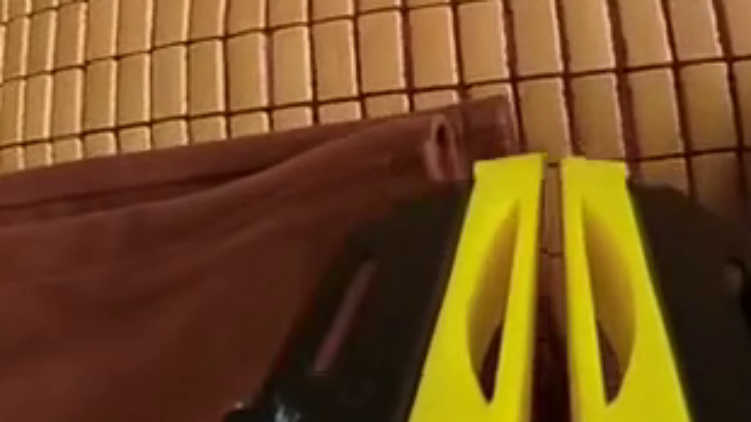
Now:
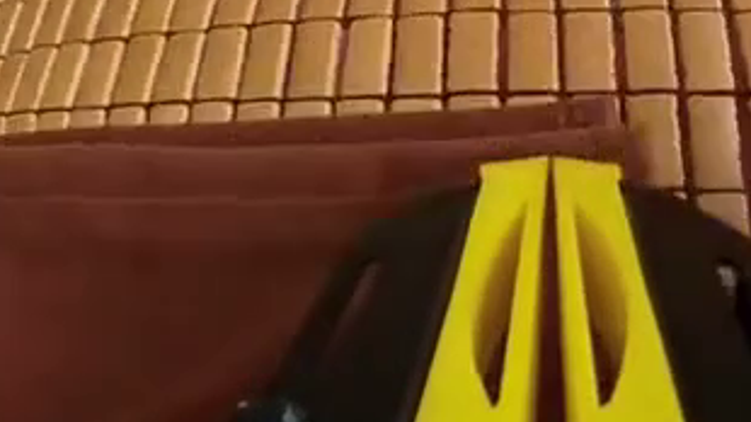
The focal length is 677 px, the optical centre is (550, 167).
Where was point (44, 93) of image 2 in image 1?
[23, 125]
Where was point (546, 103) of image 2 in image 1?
[449, 99]
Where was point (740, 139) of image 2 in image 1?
[623, 117]
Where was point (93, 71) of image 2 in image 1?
[60, 100]
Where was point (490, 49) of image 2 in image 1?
[396, 48]
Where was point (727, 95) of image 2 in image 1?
[614, 73]
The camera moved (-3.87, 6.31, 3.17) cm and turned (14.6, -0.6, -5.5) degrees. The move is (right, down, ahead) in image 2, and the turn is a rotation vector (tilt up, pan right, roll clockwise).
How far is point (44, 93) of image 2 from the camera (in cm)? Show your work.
In image 1: (23, 125)
Lens distortion: too large to triangulate
Estimated depth ≈ 28.0 cm
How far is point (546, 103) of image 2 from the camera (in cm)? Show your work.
In image 1: (449, 99)
Lens distortion: small
Corrected for the turn = (449, 99) rotated by (-14.6, 0.6, 5.5) degrees = (454, 263)
Parallax in y = 263 - 103 = 160 px
Pixels from centre = 263 - 167 = 96 px
Depth = (focal length * move down - pixels from centre * move ahead) / parallax = (677 * 6.31 - 96 * 3.17) / 160 = (4271.87 - 304.32) / 160 = 3967.55 / 160 = 24.8 cm
